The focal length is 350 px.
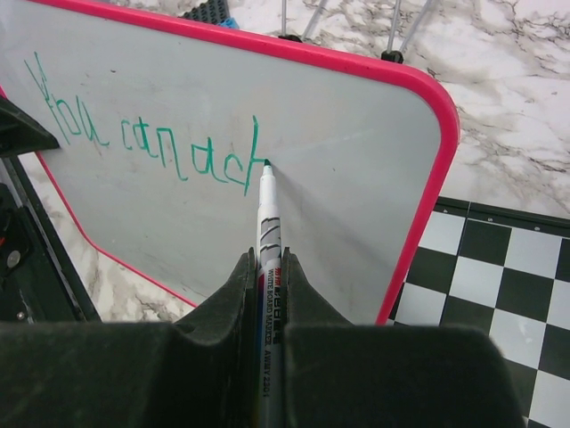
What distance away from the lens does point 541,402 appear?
0.842ft

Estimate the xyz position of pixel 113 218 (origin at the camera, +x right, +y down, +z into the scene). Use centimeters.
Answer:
(-16.8, 0.2, 33.7)

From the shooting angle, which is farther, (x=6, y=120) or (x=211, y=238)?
(x=6, y=120)

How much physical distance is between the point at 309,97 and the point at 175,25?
0.240 ft

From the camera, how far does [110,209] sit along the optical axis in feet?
1.078

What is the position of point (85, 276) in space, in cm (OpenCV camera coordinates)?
(-29.4, 8.8, 50.3)

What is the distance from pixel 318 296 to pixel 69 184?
1.086 ft

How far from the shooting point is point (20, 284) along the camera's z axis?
550 millimetres

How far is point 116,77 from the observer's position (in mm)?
204

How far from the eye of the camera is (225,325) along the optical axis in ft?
0.250

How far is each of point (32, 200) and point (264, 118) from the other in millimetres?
632

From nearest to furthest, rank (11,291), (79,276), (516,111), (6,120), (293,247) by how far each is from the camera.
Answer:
(293,247)
(6,120)
(516,111)
(79,276)
(11,291)

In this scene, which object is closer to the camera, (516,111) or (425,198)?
(425,198)

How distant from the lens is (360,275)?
201 millimetres

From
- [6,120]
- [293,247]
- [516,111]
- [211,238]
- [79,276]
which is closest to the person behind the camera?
[293,247]

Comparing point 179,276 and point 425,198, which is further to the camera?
point 179,276

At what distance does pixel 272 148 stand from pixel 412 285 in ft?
0.684

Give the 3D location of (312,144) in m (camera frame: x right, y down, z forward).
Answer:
(0.011, -0.033, 0.161)

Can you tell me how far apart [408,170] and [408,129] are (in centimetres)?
1.8

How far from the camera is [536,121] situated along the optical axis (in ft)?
1.106

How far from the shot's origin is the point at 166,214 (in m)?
0.277

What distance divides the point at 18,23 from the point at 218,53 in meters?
0.161

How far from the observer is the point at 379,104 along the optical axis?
13.3 cm
